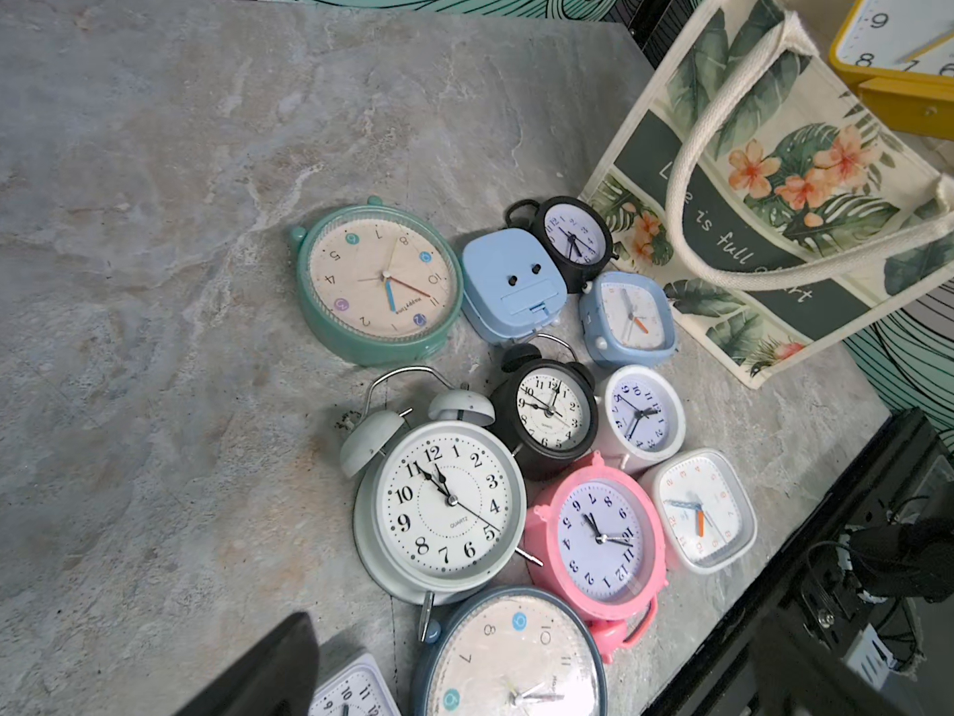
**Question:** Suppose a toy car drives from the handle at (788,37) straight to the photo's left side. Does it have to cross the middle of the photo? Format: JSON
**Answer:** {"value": "yes"}

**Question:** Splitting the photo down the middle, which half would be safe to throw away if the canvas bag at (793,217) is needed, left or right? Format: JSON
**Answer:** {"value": "left"}

